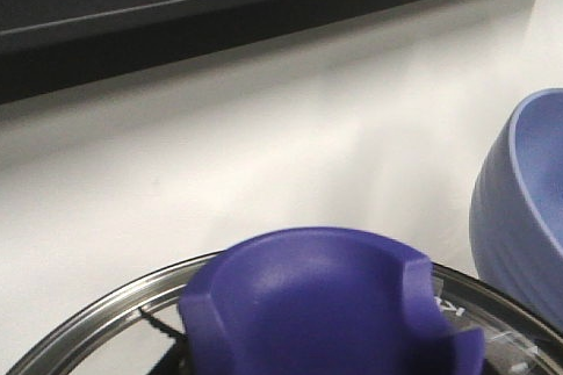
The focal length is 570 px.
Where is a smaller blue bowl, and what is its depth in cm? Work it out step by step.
Pixel: (329, 357)
Endpoints: (193, 364), (448, 323)
Apparent size = √((448 - 193)² + (364 - 323)²) = 258 px
True size ≈ 4.8 cm
Depth = focal length · true size / apparent size = 570 · 4.8 / 258 = 10.6 cm
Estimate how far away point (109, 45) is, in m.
0.189
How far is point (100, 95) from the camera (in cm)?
26.1
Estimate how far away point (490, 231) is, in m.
0.247
